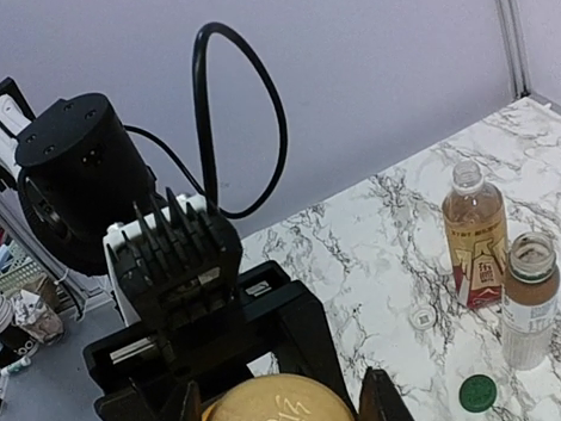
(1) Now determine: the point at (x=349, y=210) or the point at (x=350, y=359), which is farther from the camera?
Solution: the point at (x=349, y=210)
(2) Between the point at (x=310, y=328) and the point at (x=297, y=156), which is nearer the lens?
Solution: the point at (x=310, y=328)
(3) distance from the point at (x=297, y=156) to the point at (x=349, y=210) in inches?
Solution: 5.4 inches
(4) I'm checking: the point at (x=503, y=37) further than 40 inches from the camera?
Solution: no
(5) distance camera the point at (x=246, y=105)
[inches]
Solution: 26.0 inches
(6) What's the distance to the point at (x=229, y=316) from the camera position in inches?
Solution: 6.9 inches
